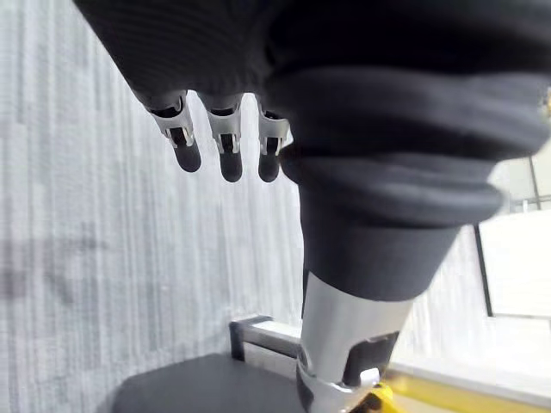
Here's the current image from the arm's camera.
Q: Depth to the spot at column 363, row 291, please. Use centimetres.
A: Roughly 11.8 centimetres
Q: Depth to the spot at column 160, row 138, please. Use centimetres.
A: Roughly 58.4 centimetres
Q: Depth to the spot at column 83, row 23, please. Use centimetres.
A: Roughly 50.9 centimetres
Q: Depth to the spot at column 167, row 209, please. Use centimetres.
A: Roughly 57.5 centimetres
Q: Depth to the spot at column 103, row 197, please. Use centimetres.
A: Roughly 50.0 centimetres
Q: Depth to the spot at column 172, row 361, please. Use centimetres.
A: Roughly 54.3 centimetres
